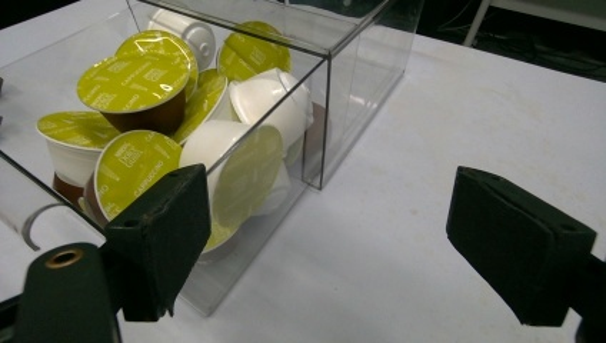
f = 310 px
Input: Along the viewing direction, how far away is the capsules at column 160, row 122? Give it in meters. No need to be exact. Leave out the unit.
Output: 0.16
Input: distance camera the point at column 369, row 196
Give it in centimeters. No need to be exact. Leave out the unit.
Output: 23
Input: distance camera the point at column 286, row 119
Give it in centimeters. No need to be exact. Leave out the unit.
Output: 15
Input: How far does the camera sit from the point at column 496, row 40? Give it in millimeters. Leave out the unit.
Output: 1738
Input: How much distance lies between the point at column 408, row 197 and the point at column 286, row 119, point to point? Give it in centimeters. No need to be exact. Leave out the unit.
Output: 13
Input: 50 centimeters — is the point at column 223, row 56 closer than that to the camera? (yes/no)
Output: yes
